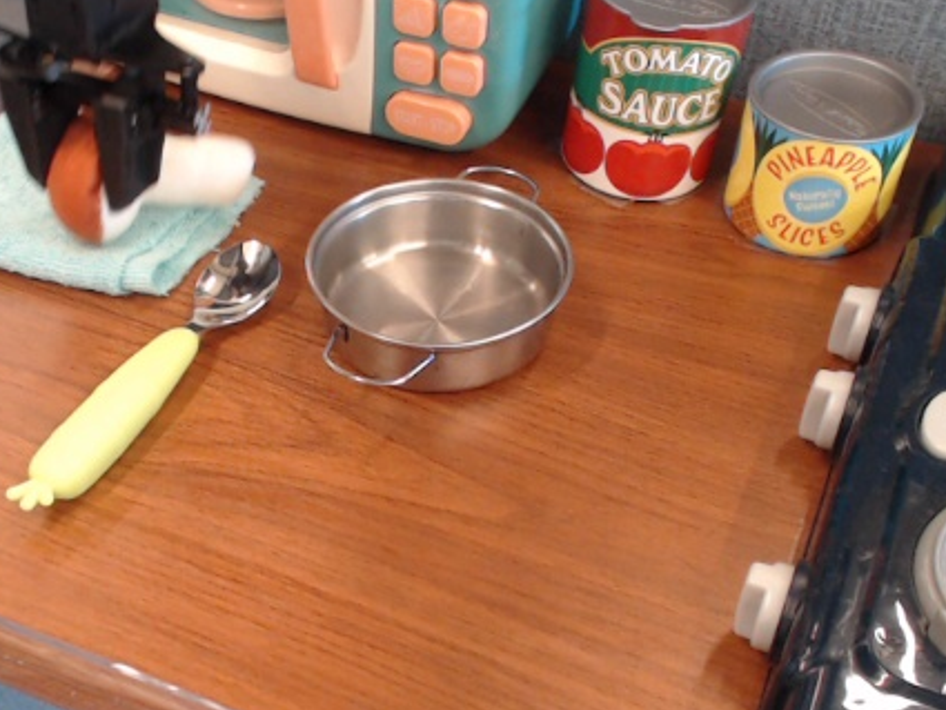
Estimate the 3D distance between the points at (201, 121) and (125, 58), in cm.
3.5
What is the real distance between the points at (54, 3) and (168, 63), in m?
0.04
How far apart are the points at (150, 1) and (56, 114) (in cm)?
5.9
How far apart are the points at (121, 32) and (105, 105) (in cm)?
2.8
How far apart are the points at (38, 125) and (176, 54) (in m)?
0.07
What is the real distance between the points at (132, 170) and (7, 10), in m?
0.07
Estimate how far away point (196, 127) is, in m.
0.50
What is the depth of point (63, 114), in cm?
53.1
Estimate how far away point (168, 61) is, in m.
0.48
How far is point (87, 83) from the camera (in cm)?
50.2
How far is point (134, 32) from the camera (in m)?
0.49
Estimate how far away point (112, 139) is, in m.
0.50
